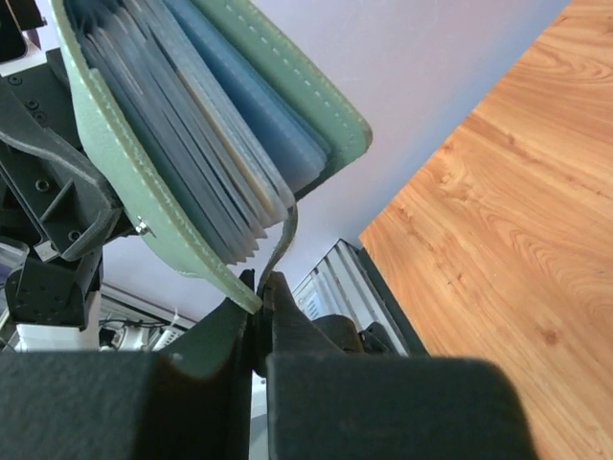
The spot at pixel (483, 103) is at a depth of 25.0in.
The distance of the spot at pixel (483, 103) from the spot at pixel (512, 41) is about 4.1in.
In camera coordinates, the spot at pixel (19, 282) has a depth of 11.4in.
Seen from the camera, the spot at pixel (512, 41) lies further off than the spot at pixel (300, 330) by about 21.6in.
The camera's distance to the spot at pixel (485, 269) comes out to 19.6in.
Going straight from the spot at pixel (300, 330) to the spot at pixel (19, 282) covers 11.5in.
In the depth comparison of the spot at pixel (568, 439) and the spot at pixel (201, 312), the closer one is the spot at pixel (568, 439).
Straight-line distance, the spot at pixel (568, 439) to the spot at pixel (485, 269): 7.5in.
